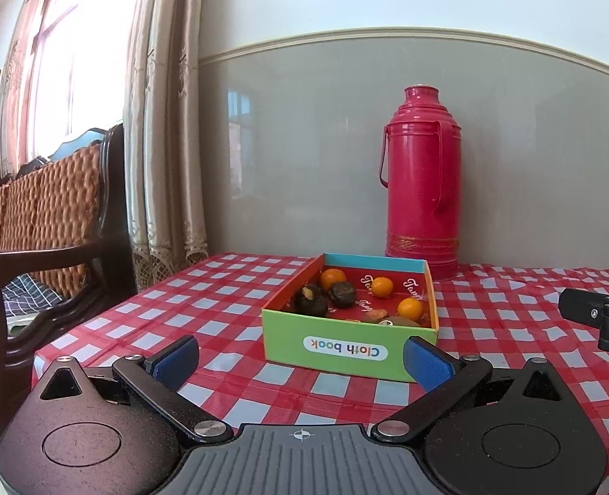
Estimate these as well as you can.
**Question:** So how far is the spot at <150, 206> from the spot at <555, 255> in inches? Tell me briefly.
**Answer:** 37.8 in

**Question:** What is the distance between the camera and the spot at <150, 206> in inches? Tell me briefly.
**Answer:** About 26.2 in from the camera.

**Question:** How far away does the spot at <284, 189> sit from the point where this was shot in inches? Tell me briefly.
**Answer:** About 28.8 in.

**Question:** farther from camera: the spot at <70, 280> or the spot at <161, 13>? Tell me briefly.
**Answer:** Farther: the spot at <70, 280>

